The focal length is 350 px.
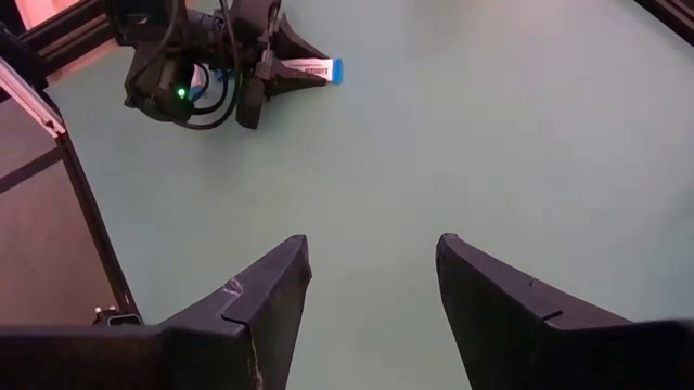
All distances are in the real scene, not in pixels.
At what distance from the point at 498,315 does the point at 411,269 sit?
1.068 feet

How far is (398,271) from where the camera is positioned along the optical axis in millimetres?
392

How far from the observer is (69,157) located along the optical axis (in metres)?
0.491

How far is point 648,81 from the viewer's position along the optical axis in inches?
16.48

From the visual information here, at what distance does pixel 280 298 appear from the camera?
73mm

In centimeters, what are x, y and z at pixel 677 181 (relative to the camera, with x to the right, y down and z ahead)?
(36.3, -1.5, 38.3)

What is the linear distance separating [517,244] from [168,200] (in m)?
0.423

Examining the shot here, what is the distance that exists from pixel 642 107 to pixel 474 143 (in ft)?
0.655

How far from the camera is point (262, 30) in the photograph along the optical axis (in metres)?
0.382

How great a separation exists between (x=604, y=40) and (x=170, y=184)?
583mm

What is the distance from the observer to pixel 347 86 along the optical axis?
1.531ft

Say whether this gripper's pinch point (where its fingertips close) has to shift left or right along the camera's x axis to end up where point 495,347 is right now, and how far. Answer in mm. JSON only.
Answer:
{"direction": "right", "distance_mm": 21}

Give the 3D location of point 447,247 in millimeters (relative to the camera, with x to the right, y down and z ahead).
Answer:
(28, 14, 97)

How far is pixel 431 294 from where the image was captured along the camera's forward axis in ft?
1.251

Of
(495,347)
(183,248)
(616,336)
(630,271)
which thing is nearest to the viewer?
(616,336)

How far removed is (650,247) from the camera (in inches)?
14.50

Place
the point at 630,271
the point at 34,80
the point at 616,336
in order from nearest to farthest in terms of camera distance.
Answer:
the point at 616,336 < the point at 630,271 < the point at 34,80

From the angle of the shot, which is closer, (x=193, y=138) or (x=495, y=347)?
(x=495, y=347)

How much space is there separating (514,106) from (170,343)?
1.544ft

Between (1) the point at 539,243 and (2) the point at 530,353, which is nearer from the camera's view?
(2) the point at 530,353

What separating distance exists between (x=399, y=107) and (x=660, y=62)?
319 millimetres

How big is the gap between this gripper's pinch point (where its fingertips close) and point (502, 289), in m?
0.044

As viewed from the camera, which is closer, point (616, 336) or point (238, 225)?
point (616, 336)

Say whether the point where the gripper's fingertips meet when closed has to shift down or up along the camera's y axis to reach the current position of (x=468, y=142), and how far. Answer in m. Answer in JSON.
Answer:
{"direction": "up", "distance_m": 0.082}

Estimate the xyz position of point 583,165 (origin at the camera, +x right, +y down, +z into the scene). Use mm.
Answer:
(272, -34, 400)

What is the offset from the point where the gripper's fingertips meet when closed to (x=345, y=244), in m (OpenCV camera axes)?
(-0.012, 0.038, 0.298)

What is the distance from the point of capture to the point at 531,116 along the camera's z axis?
0.424m
